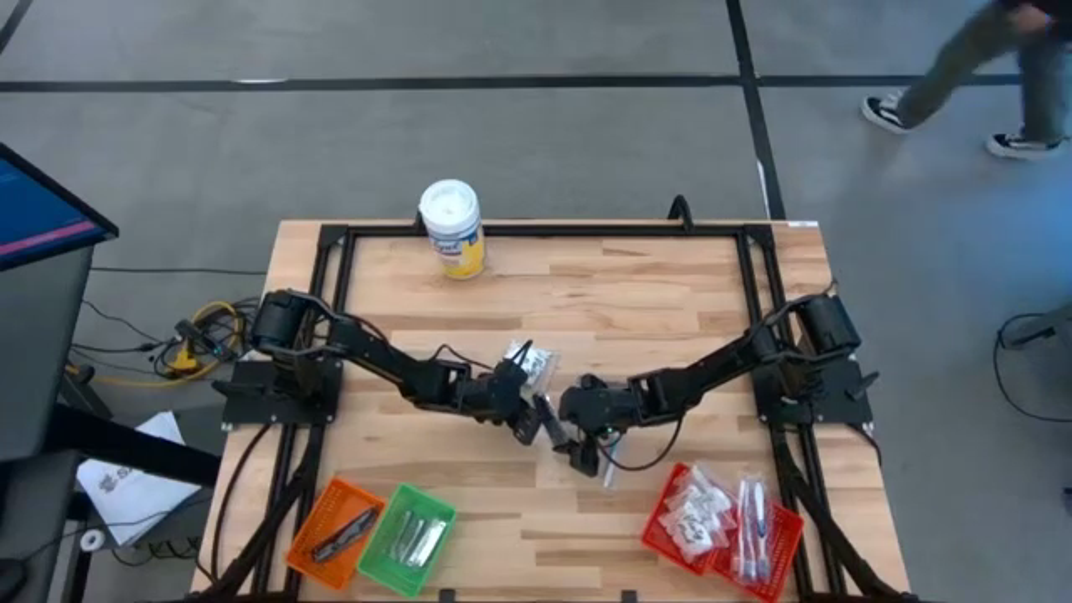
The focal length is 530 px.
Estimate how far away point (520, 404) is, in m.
0.943
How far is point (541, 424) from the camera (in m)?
0.907
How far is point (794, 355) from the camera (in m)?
0.676
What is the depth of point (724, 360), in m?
0.732
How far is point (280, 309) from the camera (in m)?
0.683
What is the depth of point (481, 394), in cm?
83.2
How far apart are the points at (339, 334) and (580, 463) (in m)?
0.431
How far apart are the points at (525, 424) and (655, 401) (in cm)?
22.6
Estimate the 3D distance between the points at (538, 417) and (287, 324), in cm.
42.4
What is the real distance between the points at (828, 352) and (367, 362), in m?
0.604
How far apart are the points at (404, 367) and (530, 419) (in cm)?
23.9
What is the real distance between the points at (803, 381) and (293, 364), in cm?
80.4
